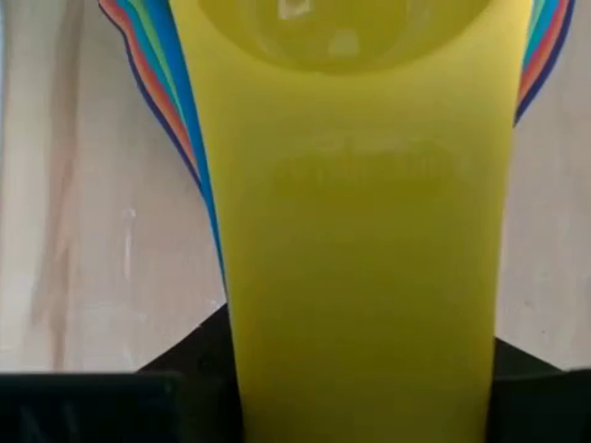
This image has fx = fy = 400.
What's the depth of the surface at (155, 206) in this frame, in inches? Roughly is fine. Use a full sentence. The camera sees the surface at (155, 206) at a depth of 5 inches.
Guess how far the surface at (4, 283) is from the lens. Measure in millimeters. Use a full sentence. From the viewpoint of this photo, the surface at (4, 283) is 140 millimeters away.
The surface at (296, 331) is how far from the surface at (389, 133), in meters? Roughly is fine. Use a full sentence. A string stretched from the surface at (389, 133) to the surface at (296, 331) would measure 0.03 meters.
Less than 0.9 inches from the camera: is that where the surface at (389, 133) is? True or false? False
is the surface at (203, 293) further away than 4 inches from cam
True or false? True
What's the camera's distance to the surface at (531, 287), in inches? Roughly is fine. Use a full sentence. The surface at (531, 287) lies at roughly 5 inches from the camera.
